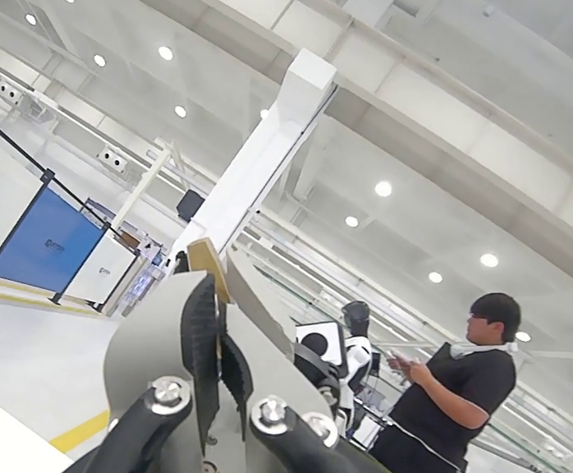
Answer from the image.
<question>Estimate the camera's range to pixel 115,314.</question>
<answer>roughly 611.6 cm</answer>
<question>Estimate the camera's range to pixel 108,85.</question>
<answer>roughly 734.8 cm</answer>
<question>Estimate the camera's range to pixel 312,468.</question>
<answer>roughly 7.9 cm</answer>
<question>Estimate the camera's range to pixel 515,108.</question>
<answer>roughly 569.9 cm</answer>
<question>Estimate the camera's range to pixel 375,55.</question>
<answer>roughly 566.2 cm</answer>
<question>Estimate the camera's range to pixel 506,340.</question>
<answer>roughly 162.5 cm</answer>
